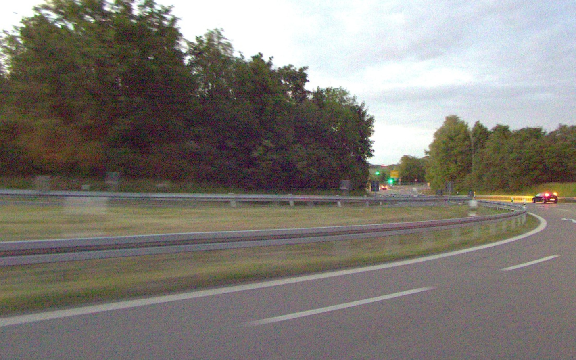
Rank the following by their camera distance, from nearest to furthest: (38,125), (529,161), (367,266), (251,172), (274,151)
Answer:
(367,266), (38,125), (251,172), (274,151), (529,161)

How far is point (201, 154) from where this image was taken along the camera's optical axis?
1220 inches

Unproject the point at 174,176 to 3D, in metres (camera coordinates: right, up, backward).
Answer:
(-8.45, 0.24, -29.43)

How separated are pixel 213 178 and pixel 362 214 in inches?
648

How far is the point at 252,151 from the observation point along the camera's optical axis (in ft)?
108

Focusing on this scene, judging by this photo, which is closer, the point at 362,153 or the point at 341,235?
the point at 341,235

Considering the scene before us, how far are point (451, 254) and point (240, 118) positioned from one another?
78.0ft

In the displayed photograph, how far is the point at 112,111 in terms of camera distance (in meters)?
29.5

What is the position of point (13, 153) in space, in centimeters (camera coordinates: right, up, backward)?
(-1853, 168, -2671)

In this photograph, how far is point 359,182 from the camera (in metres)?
45.4

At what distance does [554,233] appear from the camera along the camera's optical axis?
651 inches

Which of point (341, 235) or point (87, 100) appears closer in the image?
point (341, 235)

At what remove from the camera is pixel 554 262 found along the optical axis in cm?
916

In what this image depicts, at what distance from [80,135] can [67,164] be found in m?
2.33

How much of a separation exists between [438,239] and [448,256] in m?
5.40

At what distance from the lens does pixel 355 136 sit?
41.5 metres

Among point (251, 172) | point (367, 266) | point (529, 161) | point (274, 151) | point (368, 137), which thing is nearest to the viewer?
point (367, 266)

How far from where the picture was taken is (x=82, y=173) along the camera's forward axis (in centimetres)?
2711

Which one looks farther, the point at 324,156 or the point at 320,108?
the point at 320,108

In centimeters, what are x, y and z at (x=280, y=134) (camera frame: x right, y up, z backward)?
(-68, 380, -3438)

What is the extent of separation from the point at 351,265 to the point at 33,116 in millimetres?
29423

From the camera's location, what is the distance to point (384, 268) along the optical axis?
8.28 meters

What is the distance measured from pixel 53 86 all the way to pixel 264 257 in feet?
87.2
